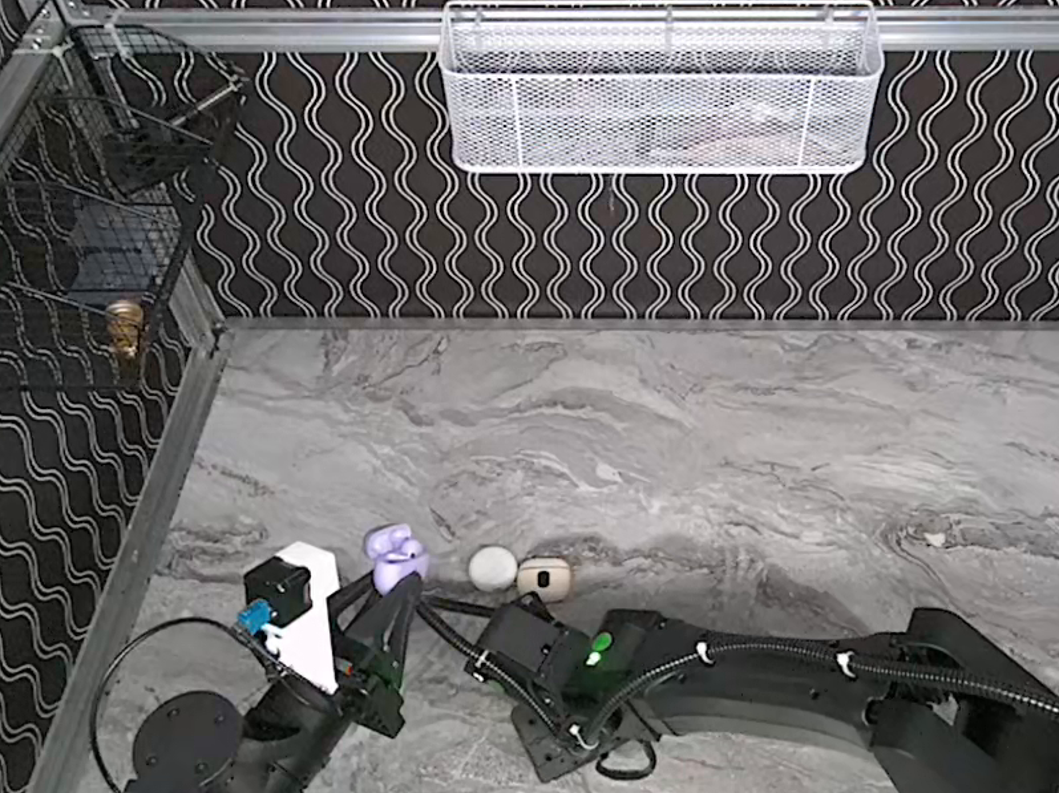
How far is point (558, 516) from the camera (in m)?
1.06
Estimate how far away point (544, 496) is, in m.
1.07
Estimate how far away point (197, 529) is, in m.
1.04
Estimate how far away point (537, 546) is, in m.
1.03
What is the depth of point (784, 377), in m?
1.18
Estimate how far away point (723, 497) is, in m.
1.07
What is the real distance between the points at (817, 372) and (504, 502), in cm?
40.9
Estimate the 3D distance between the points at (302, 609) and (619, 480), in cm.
52.7
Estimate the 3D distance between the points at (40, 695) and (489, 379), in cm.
55.5
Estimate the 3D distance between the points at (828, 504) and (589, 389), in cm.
30.9
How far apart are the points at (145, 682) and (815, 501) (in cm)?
69.3
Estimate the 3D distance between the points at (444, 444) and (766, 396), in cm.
37.6
